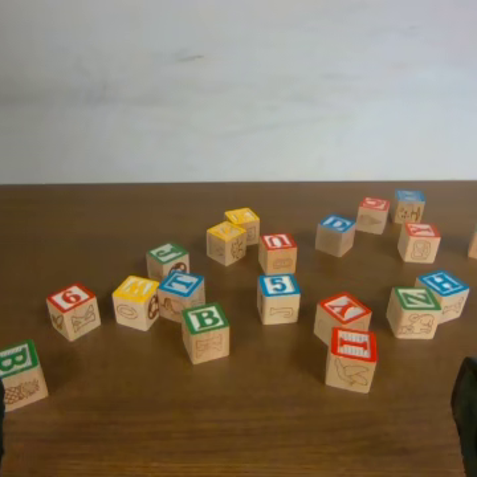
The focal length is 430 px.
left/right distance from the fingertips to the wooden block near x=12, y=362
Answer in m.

0.137 m to the left

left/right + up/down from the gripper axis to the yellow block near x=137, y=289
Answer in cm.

6.5 cm to the left / 12.3 cm down

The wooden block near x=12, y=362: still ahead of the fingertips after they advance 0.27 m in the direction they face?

no

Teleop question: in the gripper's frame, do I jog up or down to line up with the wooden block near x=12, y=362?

down

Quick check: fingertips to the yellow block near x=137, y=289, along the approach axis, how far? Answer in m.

0.233 m

